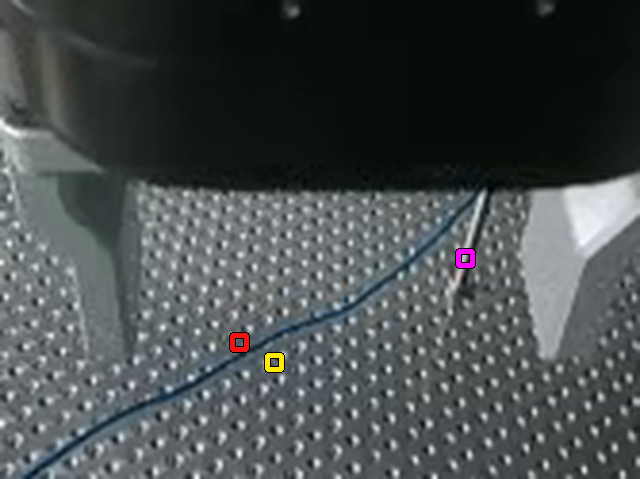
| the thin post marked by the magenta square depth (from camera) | 71.0 cm |
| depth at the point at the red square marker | 64.9 cm |
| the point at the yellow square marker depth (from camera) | 64.1 cm |
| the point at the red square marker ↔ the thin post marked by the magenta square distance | 15.3 cm |
